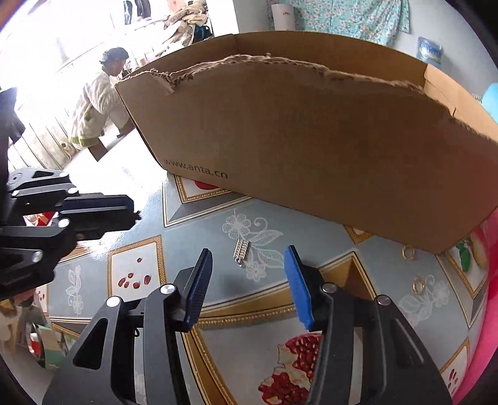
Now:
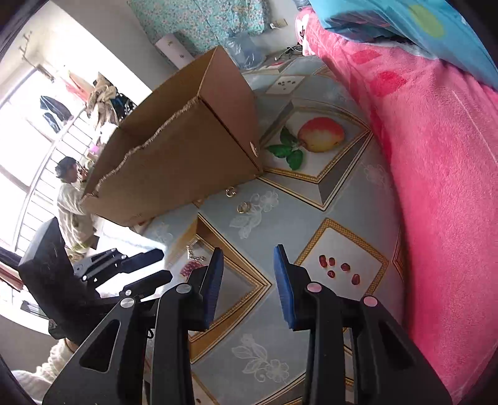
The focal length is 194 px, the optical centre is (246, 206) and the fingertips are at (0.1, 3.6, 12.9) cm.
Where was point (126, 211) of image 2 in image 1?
[198, 152]
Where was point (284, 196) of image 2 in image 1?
[452, 297]
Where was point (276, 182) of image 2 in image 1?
[450, 275]
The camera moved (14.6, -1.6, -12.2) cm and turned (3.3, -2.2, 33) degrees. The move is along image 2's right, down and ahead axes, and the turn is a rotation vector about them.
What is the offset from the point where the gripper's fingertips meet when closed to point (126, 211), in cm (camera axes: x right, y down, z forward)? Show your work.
Same point in image 1: (198, 152)
Lens distortion: too large to triangulate
Estimated depth ≈ 26.2 cm
Right of the camera ≈ -18.9 cm
Down from the camera ≈ 0.6 cm
Offset = (right, down, depth) - fingertips = (-18.9, 0.6, 26.2) - (0.1, 3.6, 12.9) = (-19.0, -3.0, 13.3) cm
If I closed now, would that point be between the fingertips? no
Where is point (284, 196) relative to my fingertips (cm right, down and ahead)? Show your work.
Same point in image 1: (452, 297)
Lens distortion: too large to triangulate
Estimated depth ≈ 18.6 cm
Right of the camera = (x - centre x) * depth / focal length = (284 - 246) * 18.6 / 194 = 3.6 cm
Down from the camera = (y - centre y) * depth / focal length = (196 - 206) * 18.6 / 194 = -1.0 cm
Offset = (right, down, depth) - fingertips = (3.6, -1.0, 18.6) - (0.1, 3.6, 12.9) = (3.5, -4.6, 5.7) cm
If I closed now, would that point be between the fingertips? no
